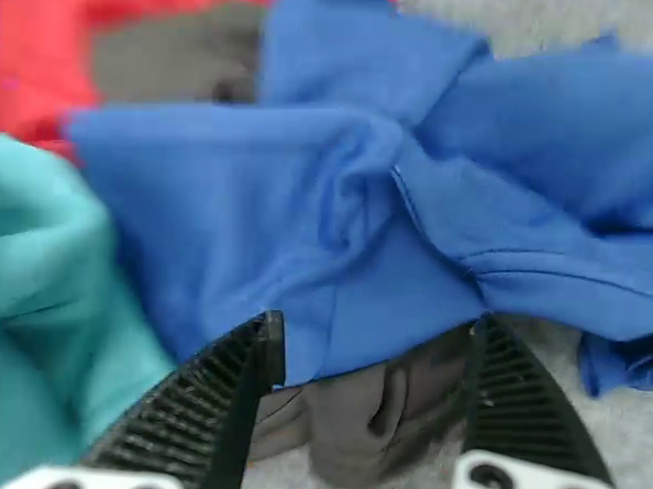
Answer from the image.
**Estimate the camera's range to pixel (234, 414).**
9.5 cm

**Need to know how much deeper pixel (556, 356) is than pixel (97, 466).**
13.9 cm

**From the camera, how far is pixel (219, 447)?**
8.6 cm

